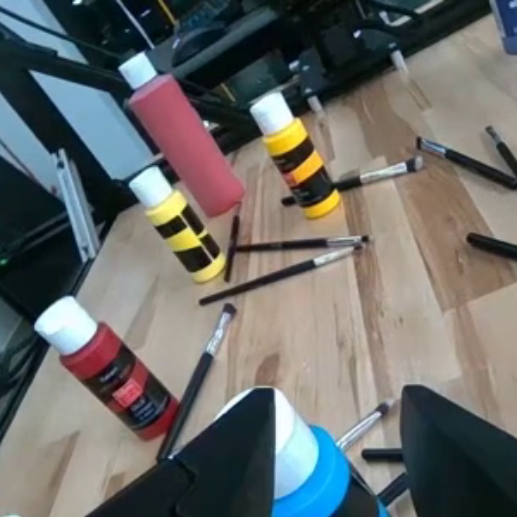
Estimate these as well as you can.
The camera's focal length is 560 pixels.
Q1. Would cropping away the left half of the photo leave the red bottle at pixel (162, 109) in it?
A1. no

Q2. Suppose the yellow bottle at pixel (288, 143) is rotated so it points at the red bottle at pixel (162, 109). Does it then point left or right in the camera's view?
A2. left

